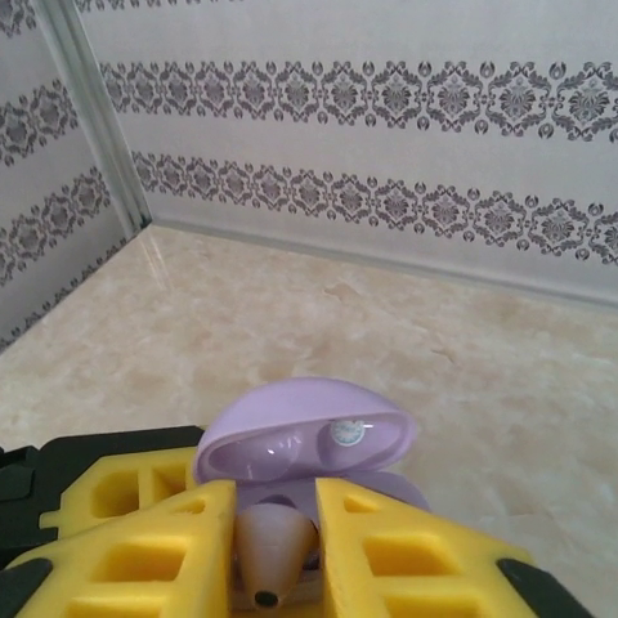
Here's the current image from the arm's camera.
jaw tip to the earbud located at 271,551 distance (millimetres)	12
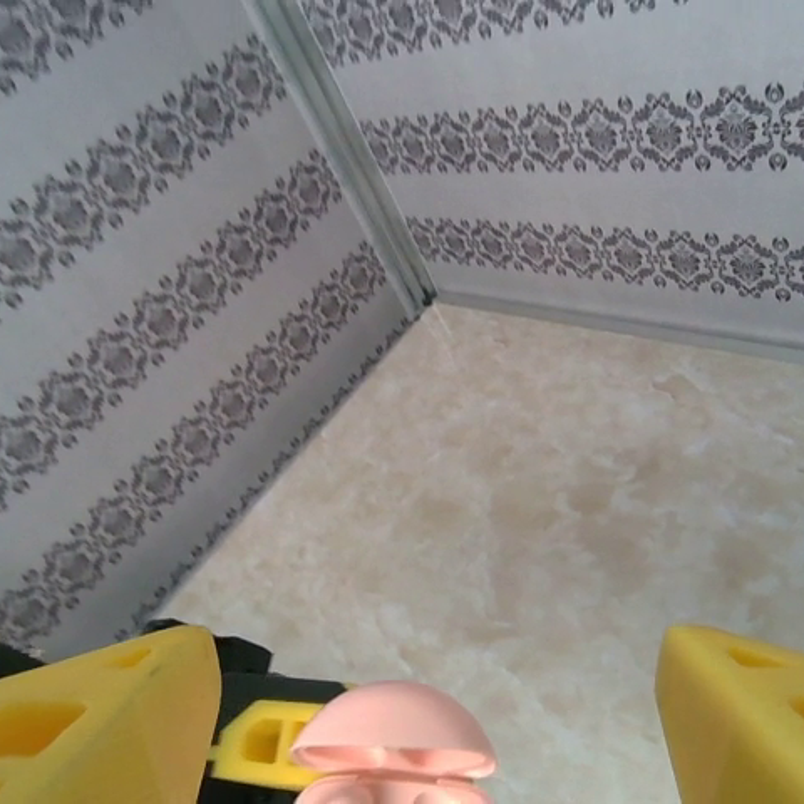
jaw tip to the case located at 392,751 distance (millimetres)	72
